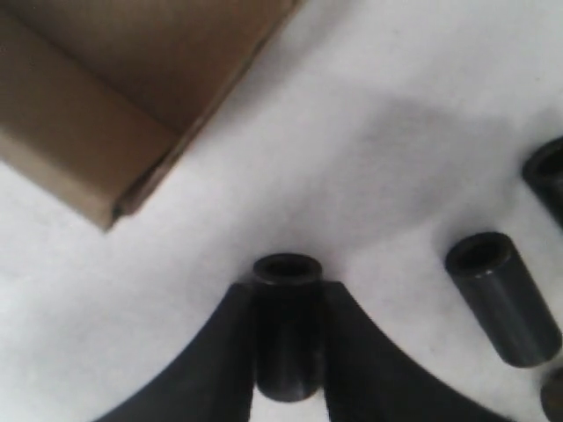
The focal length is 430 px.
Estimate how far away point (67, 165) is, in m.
0.064
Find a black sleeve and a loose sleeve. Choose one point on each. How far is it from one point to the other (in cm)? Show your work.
Black sleeve: at (288, 327), depth ≈ 10.4 cm
Loose sleeve: at (502, 299), depth ≈ 11.1 cm
Gap in the image plane ≈ 5.4 cm
Depth gap = 11.1 - 10.4 = 0.7 cm
Straight-line distance = √(gap in the image plane² + depth gap²) = √(5.4² + 0.7²) = 5.4 cm
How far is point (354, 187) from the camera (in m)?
0.116
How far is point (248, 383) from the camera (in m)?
0.098
